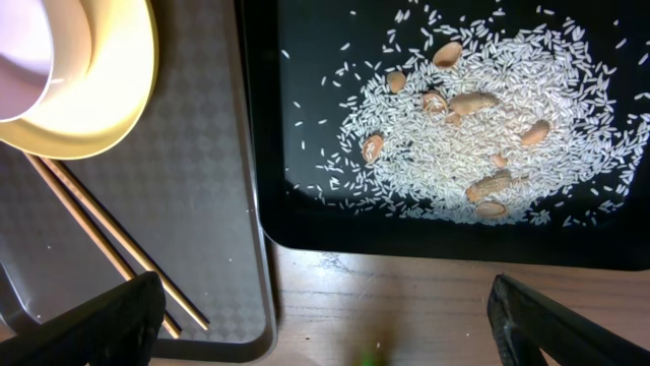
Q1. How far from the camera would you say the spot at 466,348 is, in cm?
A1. About 30.6 cm

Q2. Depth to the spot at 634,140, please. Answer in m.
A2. About 0.218 m

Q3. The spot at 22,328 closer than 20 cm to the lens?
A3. No

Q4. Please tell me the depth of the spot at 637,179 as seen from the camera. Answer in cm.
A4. About 22.7 cm

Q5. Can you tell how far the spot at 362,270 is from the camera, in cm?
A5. About 28.8 cm

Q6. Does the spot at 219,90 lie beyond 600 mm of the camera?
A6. No

